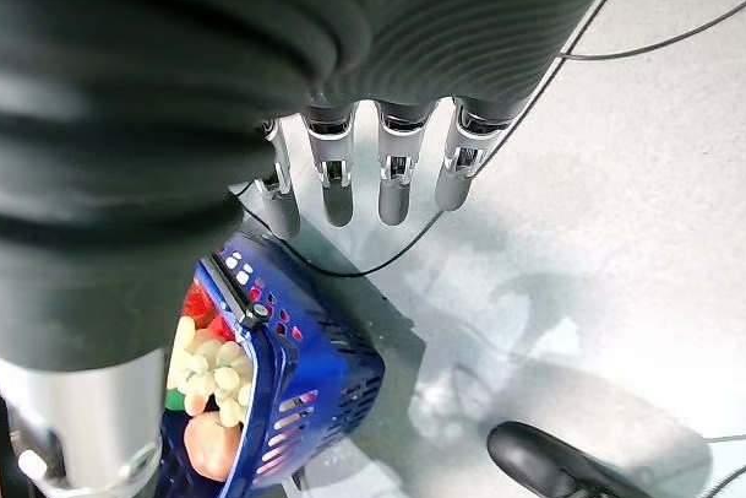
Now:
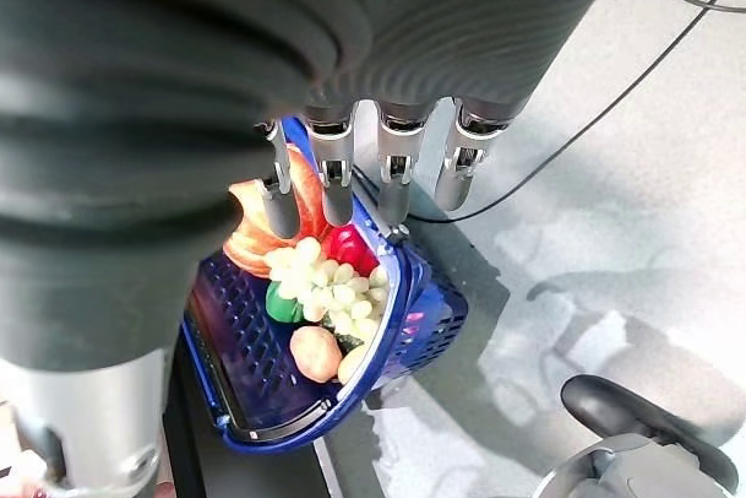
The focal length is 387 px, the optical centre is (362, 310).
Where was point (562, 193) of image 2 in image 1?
[460, 240]
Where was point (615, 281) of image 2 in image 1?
[521, 322]
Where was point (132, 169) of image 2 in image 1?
on the gripper
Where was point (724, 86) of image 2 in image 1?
[589, 129]
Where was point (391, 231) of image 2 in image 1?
[244, 314]
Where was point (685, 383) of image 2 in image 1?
[603, 420]
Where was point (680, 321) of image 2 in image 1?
[587, 357]
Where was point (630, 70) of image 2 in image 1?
hidden
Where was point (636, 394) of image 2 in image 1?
[559, 438]
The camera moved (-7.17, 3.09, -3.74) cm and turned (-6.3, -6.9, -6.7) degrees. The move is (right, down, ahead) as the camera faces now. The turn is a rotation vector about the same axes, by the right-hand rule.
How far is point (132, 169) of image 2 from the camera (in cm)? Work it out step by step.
Same point in image 1: it moves with the camera, so can't triangulate
Estimated depth ≈ 4.8 cm
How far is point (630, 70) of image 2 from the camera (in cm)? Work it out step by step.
Same point in image 1: hidden, so can't triangulate
Estimated depth ≈ 58.9 cm
